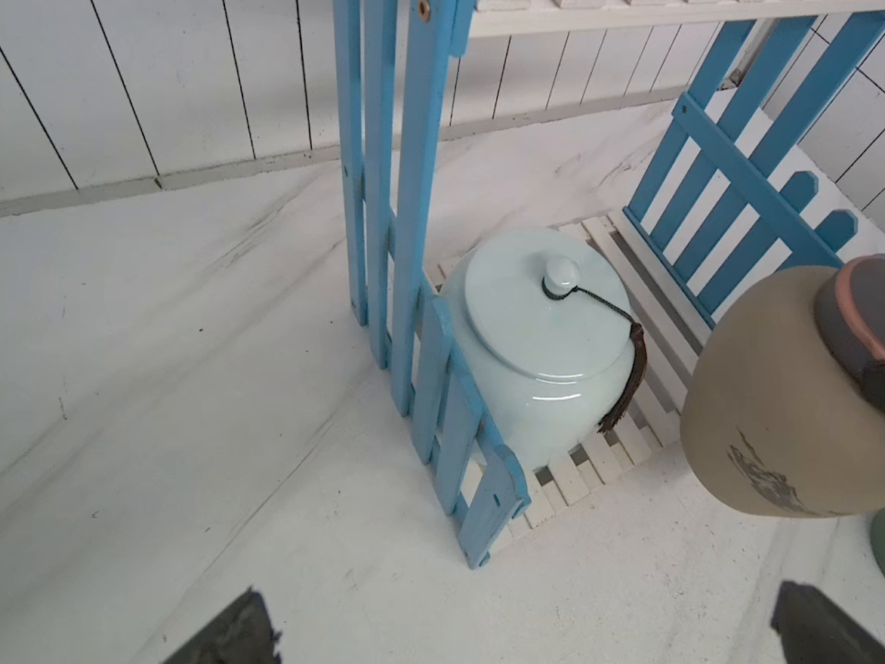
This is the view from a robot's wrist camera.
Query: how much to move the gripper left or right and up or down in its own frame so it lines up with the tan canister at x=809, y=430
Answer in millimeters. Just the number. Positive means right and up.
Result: (133, -57)
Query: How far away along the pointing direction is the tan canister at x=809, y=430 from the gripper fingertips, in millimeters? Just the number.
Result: 121
